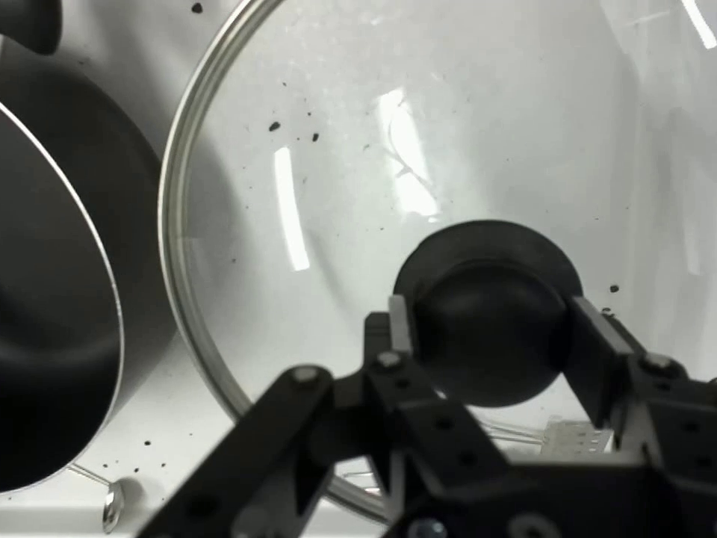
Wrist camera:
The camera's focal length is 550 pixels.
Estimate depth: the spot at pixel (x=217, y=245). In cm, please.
Approximately 35 cm
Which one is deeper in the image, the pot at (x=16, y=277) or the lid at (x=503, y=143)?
The pot
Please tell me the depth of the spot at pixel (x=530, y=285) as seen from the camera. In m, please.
Approximately 0.15 m
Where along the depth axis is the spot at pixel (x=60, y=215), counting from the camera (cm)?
Approximately 36 cm
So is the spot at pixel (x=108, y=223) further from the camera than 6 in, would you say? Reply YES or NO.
YES
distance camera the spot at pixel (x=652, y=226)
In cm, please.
Approximately 31 cm
